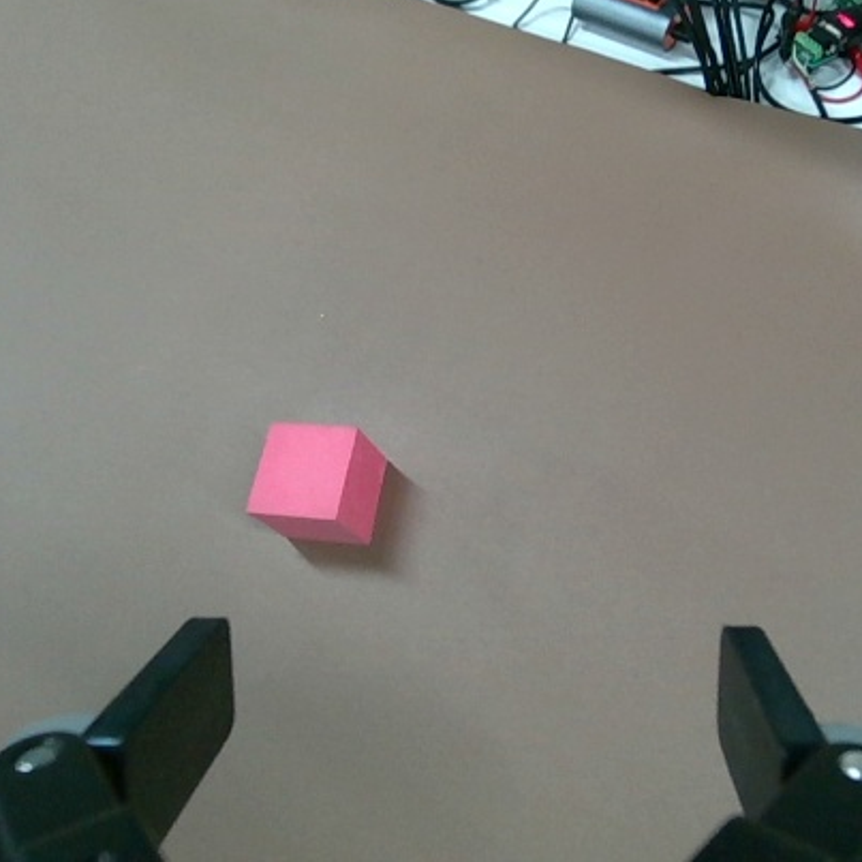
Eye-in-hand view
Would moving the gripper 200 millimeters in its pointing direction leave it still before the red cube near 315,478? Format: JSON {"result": true}
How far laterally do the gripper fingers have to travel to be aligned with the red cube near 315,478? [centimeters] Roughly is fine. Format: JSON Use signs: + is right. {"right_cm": -12}
